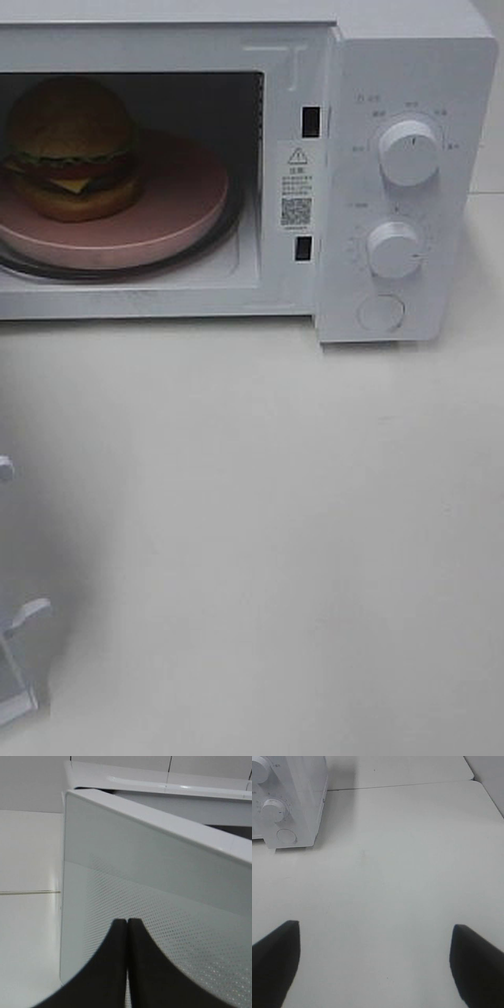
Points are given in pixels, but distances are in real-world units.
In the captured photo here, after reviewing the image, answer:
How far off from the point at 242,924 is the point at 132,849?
0.077m

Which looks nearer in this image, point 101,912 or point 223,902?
point 223,902

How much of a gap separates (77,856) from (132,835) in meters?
0.068

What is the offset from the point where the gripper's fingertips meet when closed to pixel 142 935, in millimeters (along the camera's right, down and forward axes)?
(6, -6, -23)

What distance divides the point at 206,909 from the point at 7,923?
395 mm

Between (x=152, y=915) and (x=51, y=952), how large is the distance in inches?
10.95

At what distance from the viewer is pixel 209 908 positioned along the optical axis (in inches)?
5.28

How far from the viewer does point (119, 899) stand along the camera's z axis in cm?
18.6

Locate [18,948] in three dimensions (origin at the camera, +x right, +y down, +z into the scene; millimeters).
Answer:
(-160, 100, 396)

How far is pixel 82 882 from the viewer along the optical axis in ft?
0.711

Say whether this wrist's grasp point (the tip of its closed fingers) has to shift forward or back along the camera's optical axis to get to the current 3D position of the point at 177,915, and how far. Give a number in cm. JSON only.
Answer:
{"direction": "forward", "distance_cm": 2.8}

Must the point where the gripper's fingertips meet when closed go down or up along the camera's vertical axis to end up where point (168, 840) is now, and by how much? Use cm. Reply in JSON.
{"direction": "up", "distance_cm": 4.9}

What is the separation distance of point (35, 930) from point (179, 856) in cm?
35.8

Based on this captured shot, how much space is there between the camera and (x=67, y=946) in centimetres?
26.1

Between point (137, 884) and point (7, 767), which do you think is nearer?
point (137, 884)

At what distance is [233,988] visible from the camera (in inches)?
5.31

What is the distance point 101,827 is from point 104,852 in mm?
18

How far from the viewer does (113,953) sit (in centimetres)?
8.8

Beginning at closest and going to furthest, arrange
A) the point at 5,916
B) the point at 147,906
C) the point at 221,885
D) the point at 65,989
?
the point at 65,989
the point at 221,885
the point at 147,906
the point at 5,916

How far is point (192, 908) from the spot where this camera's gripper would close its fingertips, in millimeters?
43

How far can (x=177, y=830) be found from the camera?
0.468 feet

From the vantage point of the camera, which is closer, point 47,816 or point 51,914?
point 51,914

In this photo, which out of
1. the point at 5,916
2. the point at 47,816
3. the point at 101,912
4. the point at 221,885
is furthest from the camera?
the point at 47,816

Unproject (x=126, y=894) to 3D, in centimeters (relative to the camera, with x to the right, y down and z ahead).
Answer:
(0.1, 0.8, 17.9)

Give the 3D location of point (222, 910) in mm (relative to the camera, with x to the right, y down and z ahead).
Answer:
(48, 14, 129)

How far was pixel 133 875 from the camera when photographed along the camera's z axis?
0.170m

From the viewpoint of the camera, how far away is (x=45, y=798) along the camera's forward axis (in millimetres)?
920
